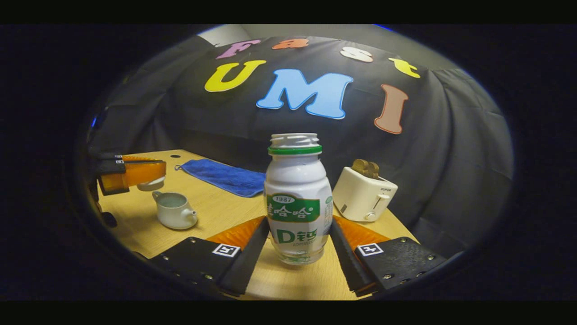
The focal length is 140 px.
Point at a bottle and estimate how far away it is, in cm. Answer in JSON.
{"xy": [297, 186], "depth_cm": 9.6}
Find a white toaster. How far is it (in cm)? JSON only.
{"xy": [363, 194], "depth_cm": 30.4}
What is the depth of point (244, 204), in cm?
32.6
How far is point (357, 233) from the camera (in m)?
0.095
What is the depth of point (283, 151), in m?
0.095
